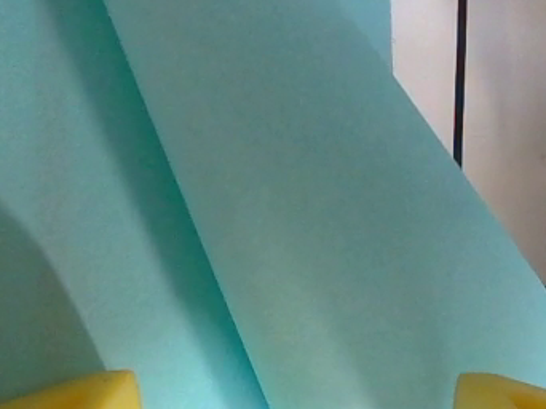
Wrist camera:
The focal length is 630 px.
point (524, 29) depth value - 16.8 centimeters
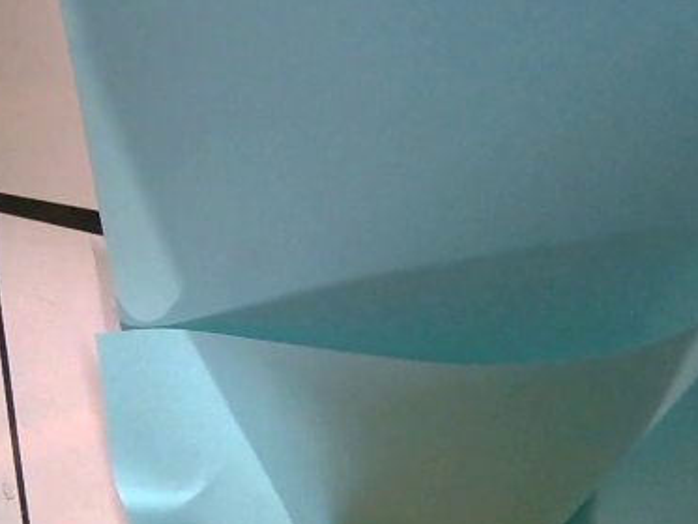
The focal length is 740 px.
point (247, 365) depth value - 9.8 centimeters
